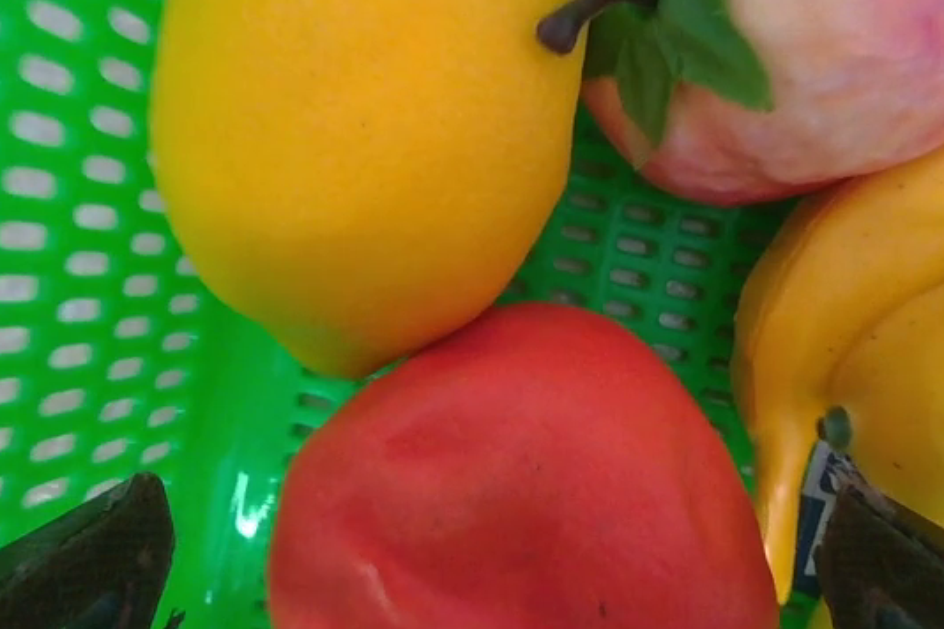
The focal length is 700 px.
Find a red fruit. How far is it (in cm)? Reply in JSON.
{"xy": [518, 529], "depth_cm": 8.0}
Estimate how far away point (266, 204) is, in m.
0.090
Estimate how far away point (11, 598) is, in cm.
6.3
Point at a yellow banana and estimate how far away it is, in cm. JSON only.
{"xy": [875, 241], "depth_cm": 10.7}
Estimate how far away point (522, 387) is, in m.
0.086
